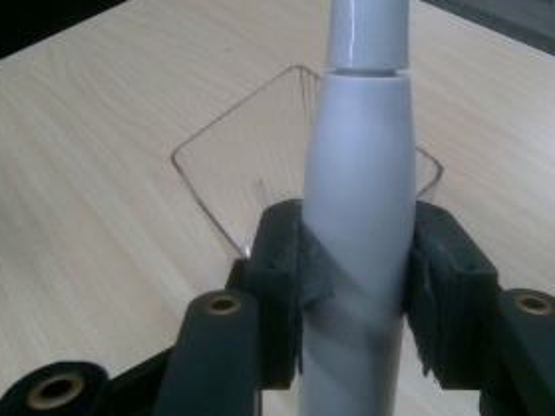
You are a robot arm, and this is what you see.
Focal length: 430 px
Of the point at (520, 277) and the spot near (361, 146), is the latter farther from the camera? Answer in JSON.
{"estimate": false}
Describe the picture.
A black two-fingered gripper holds a smooth white cylindrical object in front of a clear, square-rimmed container on a light wood-grain table.
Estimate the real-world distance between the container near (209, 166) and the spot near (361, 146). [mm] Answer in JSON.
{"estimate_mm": 178}
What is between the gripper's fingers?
A smooth white cylindrical object
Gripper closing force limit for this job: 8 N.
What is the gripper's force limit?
The gripper's closing force limit is 8 N.
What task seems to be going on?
The gripper is holding a white cylindrical object above or near a clear container on a table.
